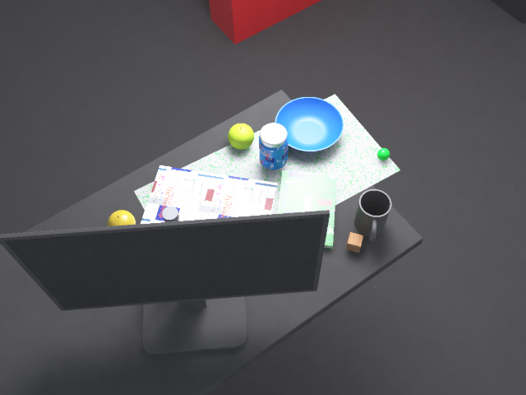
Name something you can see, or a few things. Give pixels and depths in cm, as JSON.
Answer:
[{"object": "monitor", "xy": [177, 271], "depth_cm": 104.8}, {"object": "jar", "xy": [273, 146], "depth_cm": 134.2}]

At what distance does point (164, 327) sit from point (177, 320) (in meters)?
0.03

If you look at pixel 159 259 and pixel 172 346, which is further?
pixel 172 346

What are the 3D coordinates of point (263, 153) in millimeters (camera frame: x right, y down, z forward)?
(1, -105, 1380)

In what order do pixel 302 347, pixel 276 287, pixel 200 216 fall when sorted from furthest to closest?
pixel 302 347 > pixel 200 216 > pixel 276 287

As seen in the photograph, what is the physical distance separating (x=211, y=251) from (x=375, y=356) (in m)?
1.21

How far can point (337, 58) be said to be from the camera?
2715mm

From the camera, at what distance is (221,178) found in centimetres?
141.8

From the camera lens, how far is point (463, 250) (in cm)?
219.9

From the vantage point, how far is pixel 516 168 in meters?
2.38

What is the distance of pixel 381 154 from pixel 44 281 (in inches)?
32.25

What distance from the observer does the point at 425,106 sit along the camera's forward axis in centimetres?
256.0

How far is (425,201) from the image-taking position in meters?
2.31

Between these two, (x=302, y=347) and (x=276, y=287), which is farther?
(x=302, y=347)

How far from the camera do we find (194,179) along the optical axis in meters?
1.42

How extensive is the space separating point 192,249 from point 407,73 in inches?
77.54

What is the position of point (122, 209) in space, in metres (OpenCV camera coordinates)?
(-0.333, 0.028, 1.379)

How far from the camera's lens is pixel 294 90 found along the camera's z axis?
2.62 metres
